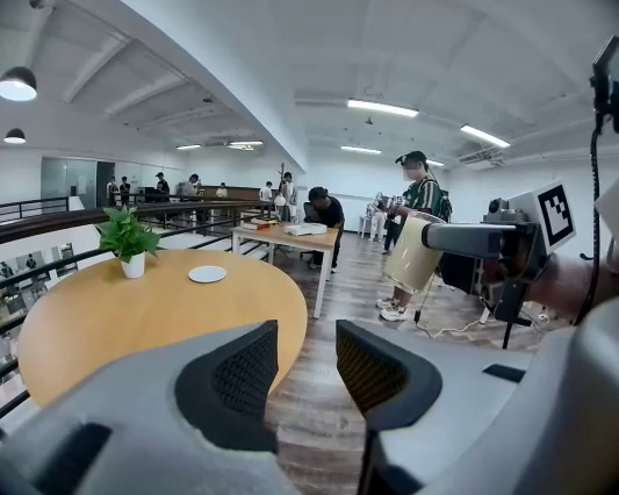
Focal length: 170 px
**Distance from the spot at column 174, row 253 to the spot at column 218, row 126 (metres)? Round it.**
about 5.9 meters

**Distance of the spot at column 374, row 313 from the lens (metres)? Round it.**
about 1.9 meters

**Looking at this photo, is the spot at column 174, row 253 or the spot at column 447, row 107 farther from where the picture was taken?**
the spot at column 447, row 107

